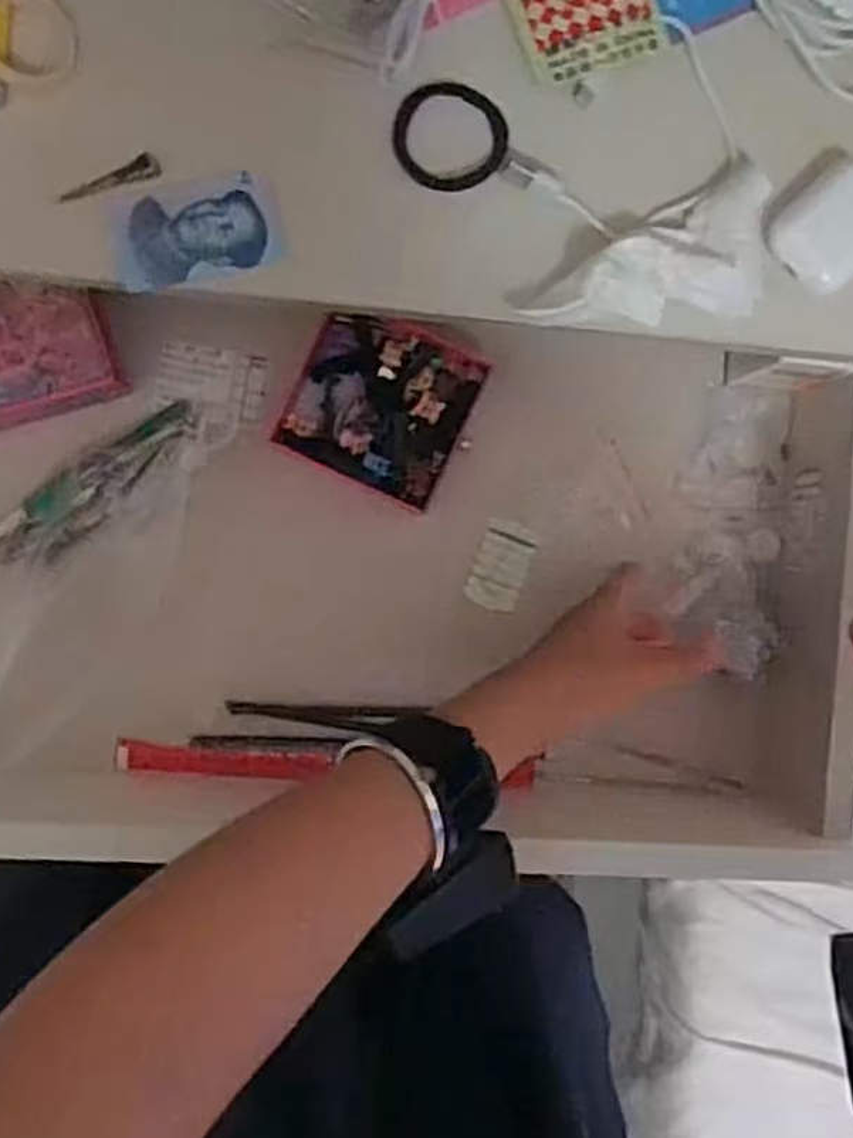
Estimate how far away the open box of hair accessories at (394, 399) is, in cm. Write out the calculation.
Edge pixels: (302, 367), (459, 440)
Real span ≈ 9.3 cm
Span in pixels = √((459 − 302)² + (440 − 367)²) = 173 px
Focal length ≈ 950 px
Depth = focal length × real span / span in pixels = 950 × 9.3 / 173 = 51.1 cm
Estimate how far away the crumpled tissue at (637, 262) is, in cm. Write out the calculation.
Edge pixels: (520, 315), (760, 168)
Real span ≈ 12.4 cm
Span in pixels = √((760 − 520)² + (315 − 168)²) = 281 px
Depth = focal length × real span / span in pixels = 950 × 12.4 / 281 = 41.9 cm
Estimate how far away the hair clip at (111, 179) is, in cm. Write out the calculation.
Edge pixels: (56, 198), (162, 168)
Real span ≈ 4.6 cm
Span in pixels = √((162 − 56)² + (198 − 168)²) = 110 px
Depth = focal length × real span / span in pixels = 950 × 4.6 / 110 = 39.7 cm
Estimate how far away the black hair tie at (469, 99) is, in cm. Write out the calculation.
Edge pixels: (390, 137), (510, 137)
Real span ≈ 5.2 cm
Span in pixels = 510 − 390 = 120 px
Depth = focal length × real span / span in pixels = 950 × 5.2 / 120 = 41.2 cm
